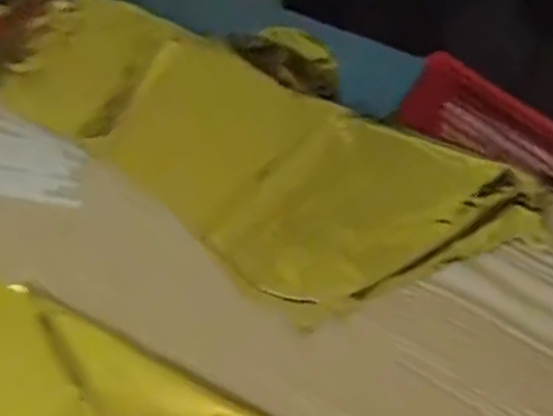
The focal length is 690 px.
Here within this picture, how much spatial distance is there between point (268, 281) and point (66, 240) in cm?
13.8

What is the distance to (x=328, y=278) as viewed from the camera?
406 millimetres

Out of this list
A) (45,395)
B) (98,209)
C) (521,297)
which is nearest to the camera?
(45,395)

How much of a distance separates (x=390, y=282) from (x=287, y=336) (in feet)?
0.224

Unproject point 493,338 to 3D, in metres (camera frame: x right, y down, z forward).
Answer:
(0.120, 0.073, 0.386)

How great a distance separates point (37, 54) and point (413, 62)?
313mm

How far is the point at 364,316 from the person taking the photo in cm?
39.6

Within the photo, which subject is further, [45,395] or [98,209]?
[98,209]

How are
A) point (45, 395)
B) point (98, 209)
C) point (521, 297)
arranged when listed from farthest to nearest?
point (98, 209) > point (521, 297) > point (45, 395)

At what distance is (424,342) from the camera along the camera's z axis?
0.387 metres

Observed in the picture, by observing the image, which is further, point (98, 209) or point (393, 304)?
point (98, 209)

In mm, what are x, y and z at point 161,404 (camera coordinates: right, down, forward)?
(-60, 102, 359)

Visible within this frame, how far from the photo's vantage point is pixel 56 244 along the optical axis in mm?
444

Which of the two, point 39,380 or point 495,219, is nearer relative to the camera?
point 39,380

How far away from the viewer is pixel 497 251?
0.421m

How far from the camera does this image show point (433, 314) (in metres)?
0.396

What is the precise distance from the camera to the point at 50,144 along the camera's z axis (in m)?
0.479

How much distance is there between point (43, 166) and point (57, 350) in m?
0.143

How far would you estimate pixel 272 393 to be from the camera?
388 millimetres

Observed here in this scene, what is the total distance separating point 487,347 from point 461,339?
0.56 inches

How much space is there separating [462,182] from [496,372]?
127mm

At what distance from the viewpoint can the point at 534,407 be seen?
36.3 cm

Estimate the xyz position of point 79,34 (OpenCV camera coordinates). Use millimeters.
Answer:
(-161, -142, 560)
